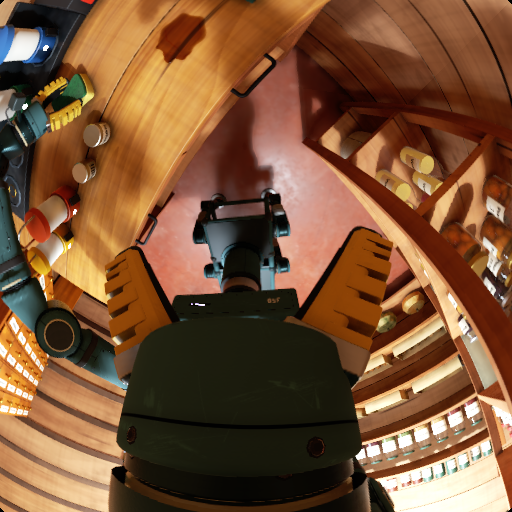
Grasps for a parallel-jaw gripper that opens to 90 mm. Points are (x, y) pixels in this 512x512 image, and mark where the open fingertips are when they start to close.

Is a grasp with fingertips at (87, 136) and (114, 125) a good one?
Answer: Yes

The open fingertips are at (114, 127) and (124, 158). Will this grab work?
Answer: No

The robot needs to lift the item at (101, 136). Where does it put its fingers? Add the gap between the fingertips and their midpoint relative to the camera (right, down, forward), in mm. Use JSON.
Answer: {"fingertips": [[98, 117], [103, 148]], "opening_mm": 68, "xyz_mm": [-310, -246, 304]}

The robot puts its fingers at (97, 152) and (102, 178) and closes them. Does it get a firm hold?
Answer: No

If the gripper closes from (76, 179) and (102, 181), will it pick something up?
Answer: No

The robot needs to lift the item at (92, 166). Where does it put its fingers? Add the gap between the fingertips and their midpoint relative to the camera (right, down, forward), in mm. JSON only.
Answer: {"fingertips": [[82, 155], [93, 181]], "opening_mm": 67, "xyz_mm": [-367, -191, 345]}

